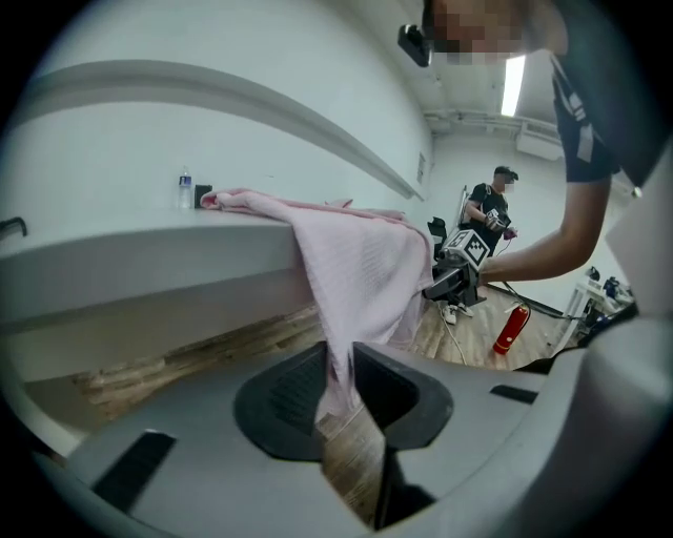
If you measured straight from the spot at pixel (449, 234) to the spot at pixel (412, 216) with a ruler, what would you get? 89 centimetres.
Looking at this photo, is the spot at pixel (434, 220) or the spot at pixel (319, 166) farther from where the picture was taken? The spot at pixel (434, 220).
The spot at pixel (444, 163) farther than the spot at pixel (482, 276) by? 251 centimetres.
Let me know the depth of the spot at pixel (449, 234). 299 centimetres.
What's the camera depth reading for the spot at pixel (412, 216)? 321 centimetres.
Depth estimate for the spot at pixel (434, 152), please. 286 centimetres.
